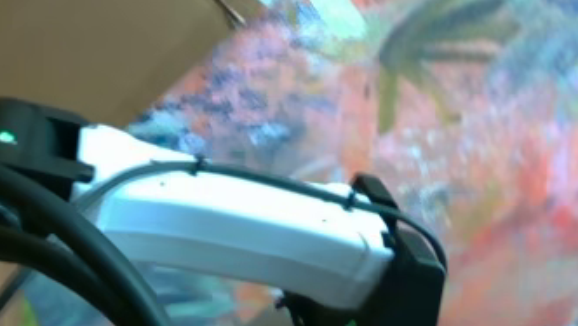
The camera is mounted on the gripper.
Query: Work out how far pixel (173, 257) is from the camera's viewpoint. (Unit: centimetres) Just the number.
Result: 30.4
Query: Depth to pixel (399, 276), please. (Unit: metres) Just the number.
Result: 0.336
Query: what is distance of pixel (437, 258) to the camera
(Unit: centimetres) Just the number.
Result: 34.8
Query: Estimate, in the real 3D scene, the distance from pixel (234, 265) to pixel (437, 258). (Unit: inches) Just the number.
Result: 4.8
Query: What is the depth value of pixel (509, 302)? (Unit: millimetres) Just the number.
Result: 1381
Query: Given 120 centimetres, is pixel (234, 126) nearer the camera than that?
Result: Yes.
